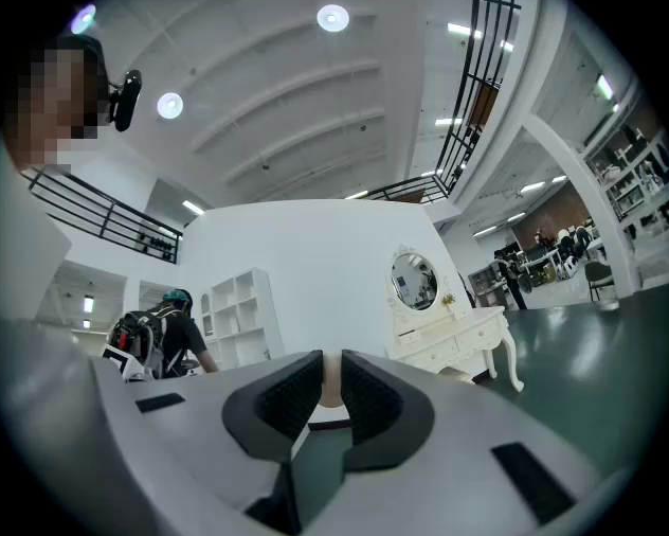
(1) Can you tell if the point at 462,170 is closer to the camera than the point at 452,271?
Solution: No.
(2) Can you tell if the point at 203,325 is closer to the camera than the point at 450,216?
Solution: Yes.
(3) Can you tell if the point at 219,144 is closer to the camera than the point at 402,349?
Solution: No.
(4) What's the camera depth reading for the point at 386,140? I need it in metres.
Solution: 4.49
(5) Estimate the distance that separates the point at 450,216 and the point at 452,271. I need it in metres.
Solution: 2.69
